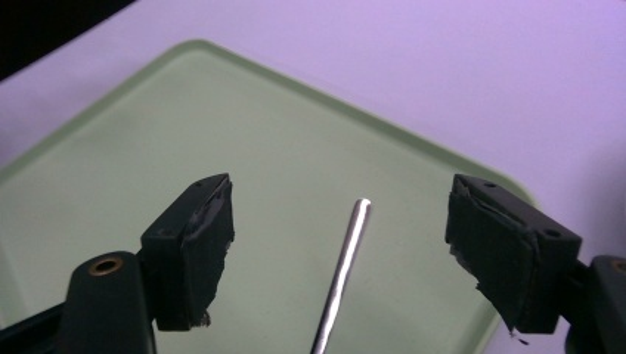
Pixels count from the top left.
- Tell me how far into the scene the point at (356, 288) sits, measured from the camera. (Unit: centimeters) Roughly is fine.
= 18
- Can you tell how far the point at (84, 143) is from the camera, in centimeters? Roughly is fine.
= 31
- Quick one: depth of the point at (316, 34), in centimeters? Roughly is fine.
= 34
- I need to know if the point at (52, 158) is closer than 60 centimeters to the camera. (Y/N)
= Y
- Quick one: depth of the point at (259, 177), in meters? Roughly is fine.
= 0.24
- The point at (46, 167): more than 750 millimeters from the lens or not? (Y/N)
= N
